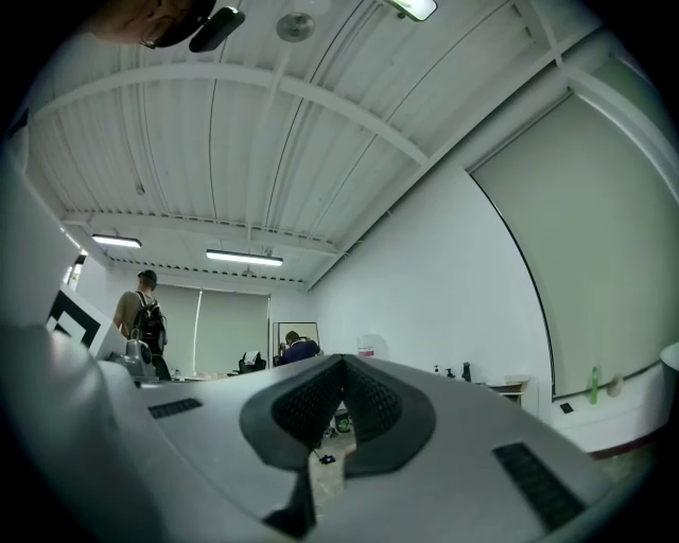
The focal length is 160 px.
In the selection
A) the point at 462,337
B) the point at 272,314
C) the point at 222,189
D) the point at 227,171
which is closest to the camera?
the point at 462,337

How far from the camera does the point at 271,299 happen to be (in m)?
3.877

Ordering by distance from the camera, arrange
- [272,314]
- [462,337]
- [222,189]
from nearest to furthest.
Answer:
[462,337], [222,189], [272,314]

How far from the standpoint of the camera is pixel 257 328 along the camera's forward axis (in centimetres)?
360.0

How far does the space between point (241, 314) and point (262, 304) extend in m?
0.589

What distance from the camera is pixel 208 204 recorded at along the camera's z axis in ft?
5.405

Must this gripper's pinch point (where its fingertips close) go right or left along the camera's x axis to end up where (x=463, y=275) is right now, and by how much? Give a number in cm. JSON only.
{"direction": "right", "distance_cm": 99.3}

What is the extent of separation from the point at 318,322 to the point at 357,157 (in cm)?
340.7

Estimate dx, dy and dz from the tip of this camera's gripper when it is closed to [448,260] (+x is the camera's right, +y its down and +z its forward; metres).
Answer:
(0.940, -0.158, 1.146)

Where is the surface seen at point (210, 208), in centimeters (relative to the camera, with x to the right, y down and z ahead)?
(-176.5, -86.1, 171.1)

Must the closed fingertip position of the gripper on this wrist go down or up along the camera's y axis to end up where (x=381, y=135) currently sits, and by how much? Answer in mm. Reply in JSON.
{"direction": "up", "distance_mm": 1218}

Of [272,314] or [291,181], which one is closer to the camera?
[291,181]

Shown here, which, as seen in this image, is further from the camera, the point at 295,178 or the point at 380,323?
the point at 380,323

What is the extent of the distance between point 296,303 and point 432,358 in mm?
3500

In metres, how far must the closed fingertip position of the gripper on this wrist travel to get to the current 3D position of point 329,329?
3.279

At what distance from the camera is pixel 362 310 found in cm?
229.9

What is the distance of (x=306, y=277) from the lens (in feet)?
13.459

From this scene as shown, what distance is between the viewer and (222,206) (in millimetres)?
1734

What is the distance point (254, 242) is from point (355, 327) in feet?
6.572

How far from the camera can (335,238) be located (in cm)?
268.6

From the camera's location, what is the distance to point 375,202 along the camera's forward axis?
1.995 meters

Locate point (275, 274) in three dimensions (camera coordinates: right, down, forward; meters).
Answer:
(-1.629, 0.046, 3.744)

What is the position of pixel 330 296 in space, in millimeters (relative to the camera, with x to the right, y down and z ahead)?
(-240, 509, 3331)

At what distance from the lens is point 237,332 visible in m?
3.356

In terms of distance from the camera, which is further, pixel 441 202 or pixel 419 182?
pixel 419 182

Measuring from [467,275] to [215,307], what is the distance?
4794 mm

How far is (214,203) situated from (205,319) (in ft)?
9.988
